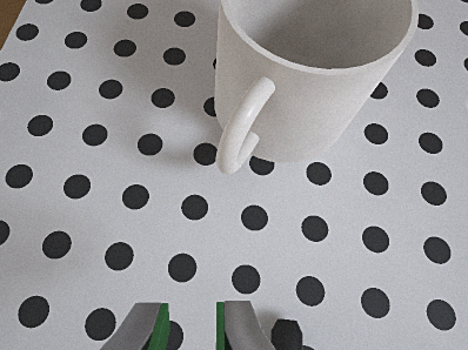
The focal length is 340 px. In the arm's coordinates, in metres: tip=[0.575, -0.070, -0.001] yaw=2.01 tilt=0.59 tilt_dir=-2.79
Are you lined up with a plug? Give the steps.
Plug: at (288, 344)
Where the gripper would land: (196, 317)
Error right in the image ≈ 0.045 m
Error up in the image ≈ -0.013 m
Image right, in the arm's axes = (cos(yaw), sin(yaw)) = (cos(2.01), sin(2.01)) = (-0.425, 0.905)
Image up, in the arm's axes = (-sin(yaw), cos(yaw)) = (-0.905, -0.425)
Move = error right × image right + error up × image up = 0.045 × (-0.425, 0.905) + (-0.013) × (-0.905, -0.425) = (-0.007, 0.046) m
Target = tip + move = (0.575, -0.070) + (-0.007, 0.046) = (0.568, -0.024) m
Distance to move = √((-0.007)² + 0.046²) = 0.047 m
Lined up (within 0.02 m)? 0.047 ≥ 0.02, so no
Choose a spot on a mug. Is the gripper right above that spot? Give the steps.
Mug: at (308, 38)
Where the gripper would land: (196, 317)
Error right in the image ≈ 0.075 m
Error up in the image ≈ 0.174 m
Image right, in the arm's axes = (cos(yaw), sin(yaw)) = (cos(2.01), sin(2.01)) = (-0.425, 0.905)
Image up, in the arm's axes = (-sin(yaw), cos(yaw)) = (-0.905, -0.425)
Move = error right × image right + error up × image up = 0.075 × (-0.425, 0.905) + 0.174 × (-0.905, -0.425) = (-0.189, -0.006) m
Target = tip + move = (0.575, -0.070) + (-0.189, -0.006) = (0.386, -0.076) m
Distance to move = √((-0.189)² + (-0.006)²) = 0.189 m
Lined up (within 0.02 m)? 0.189 ≥ 0.02, so no
